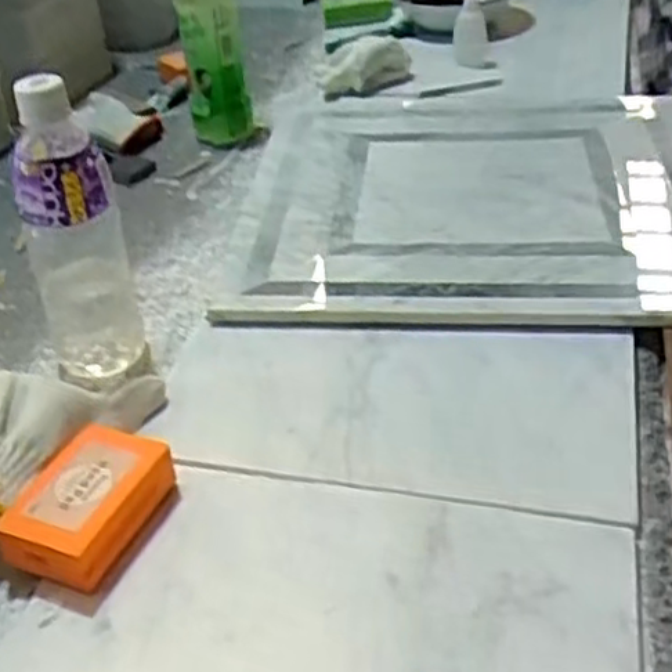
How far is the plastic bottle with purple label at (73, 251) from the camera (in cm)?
63.9
